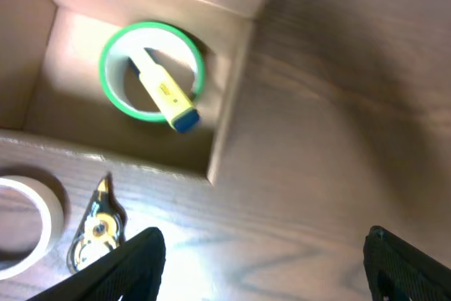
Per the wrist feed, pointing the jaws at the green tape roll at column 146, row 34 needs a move up.
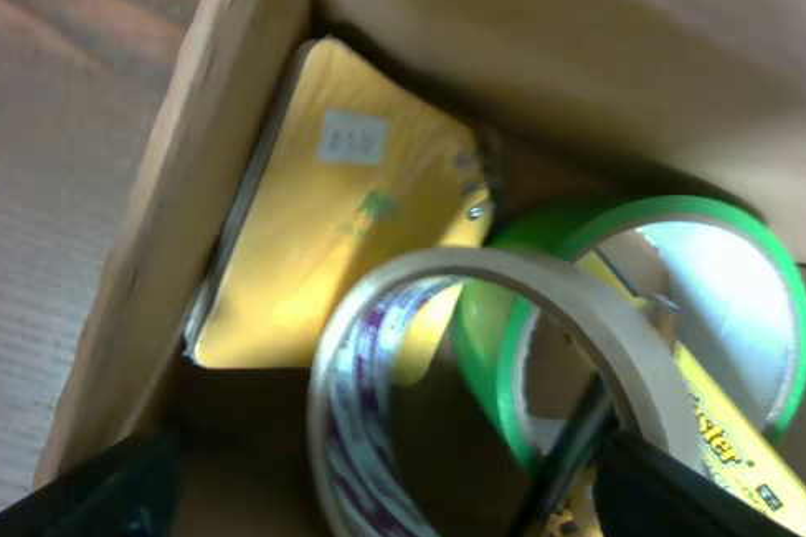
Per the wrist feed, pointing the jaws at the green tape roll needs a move up.
